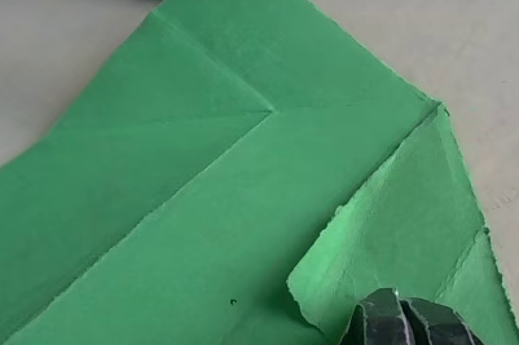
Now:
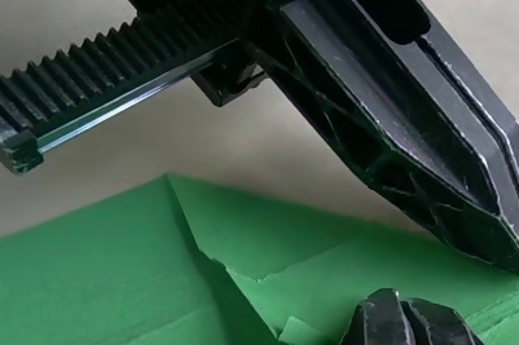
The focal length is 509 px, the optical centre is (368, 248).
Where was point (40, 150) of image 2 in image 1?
moved
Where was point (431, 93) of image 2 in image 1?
moved
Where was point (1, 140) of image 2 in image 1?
moved
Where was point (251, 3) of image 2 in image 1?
out of view
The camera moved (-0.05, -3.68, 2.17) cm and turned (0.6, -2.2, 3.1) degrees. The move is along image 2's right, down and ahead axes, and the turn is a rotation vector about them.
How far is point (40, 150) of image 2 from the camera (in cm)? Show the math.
Match in image 1: it moved, so can't triangulate
Depth by eye ≈ 8.9 cm
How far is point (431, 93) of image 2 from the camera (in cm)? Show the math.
Match in image 1: it moved, so can't triangulate
Depth by eye ≈ 9.4 cm
